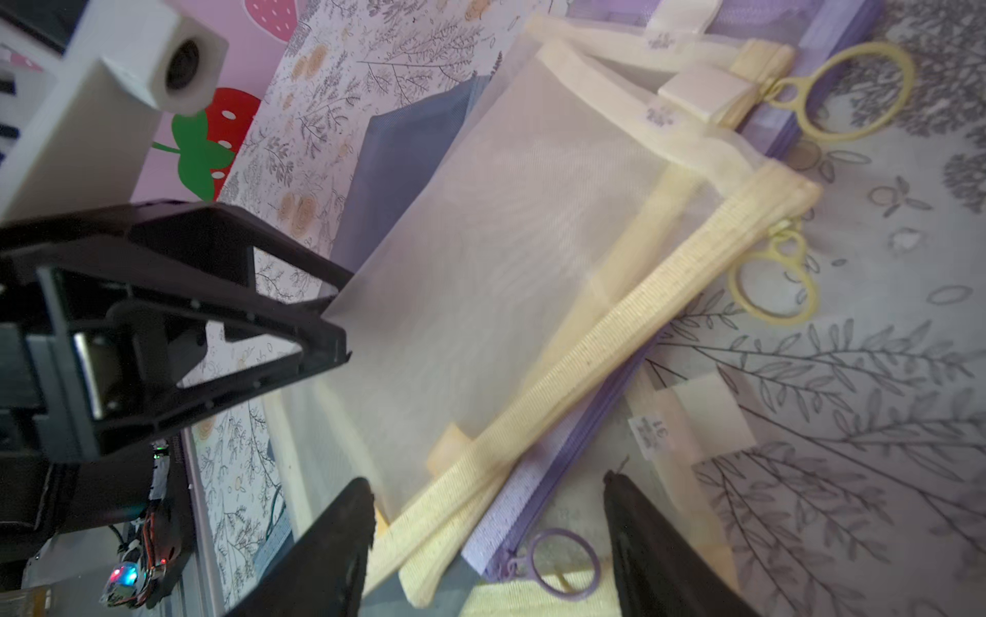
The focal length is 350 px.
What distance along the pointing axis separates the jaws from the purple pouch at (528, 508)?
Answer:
~16mm
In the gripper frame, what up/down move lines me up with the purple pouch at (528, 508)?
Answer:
Down: 27mm
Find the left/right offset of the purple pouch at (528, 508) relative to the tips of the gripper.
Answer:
Right: 14mm
